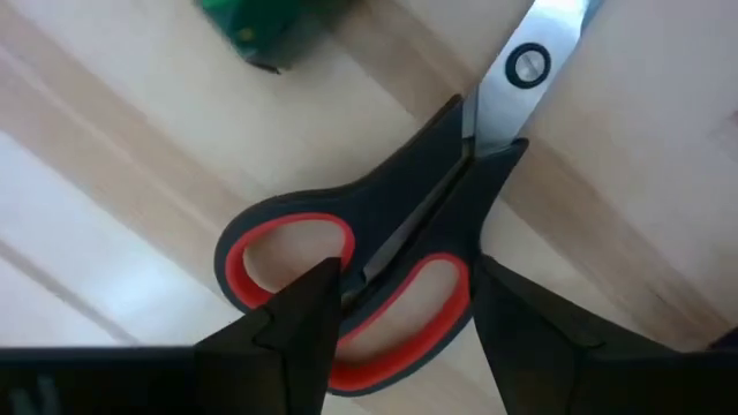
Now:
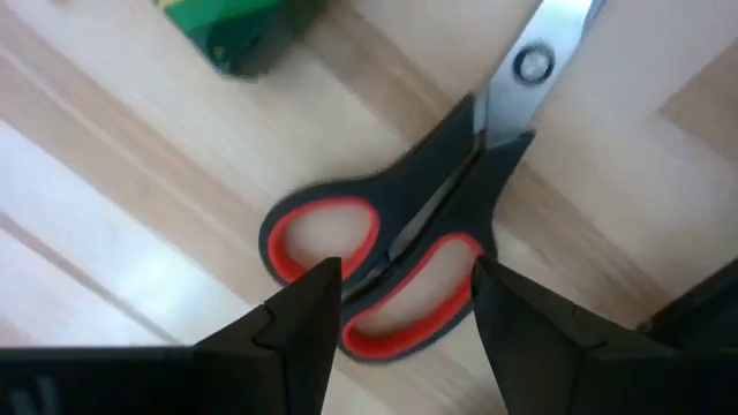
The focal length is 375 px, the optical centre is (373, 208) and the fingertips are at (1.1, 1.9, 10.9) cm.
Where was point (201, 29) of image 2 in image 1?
[225, 5]
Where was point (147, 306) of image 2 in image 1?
[126, 317]
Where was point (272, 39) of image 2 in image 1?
[302, 30]
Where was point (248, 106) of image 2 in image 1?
[267, 102]
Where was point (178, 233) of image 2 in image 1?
[173, 241]
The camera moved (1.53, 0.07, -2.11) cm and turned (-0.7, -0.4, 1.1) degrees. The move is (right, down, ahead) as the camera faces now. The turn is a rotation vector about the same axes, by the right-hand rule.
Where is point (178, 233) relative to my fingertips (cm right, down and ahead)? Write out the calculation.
In image 1: (173, 241)
Lens distortion: small
Without the rotation = (173, 241) rotated by (0.7, 0.4, -1.1) degrees = (177, 240)
Shift in y = 240 - 233 = 7 px, too small to triangulate
Depth by eye ≈ 14.5 cm
Right of the camera = (x - centre x) * depth / focal length = (178 - 373) * 14.5 / 375 = -7.5 cm
Down from the camera = (y - centre y) * depth / focal length = (233 - 208) * 14.5 / 375 = 1.0 cm
Offset = (right, down, depth) - fingertips = (-7.5, 1.0, 14.5) - (1.1, 1.9, 10.9) = (-8.6, -0.9, 3.6) cm
Is that point where the fingertips would close? no
